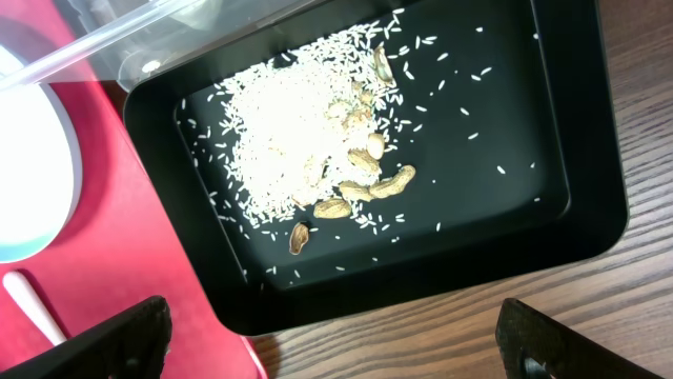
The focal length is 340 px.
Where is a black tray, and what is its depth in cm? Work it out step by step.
Location: (538, 103)
Edge pixels: (161, 199), (609, 93)
Apparent span = sqrt((609 - 161)^2 + (199 - 93)^2) = 460 px
True span ≈ 27.1 cm
Depth = focal length * true span / apparent span = 340 * 27.1 / 460 = 20.0 cm
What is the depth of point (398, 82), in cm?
22.1
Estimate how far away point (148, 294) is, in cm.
29.1
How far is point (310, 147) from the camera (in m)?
0.237
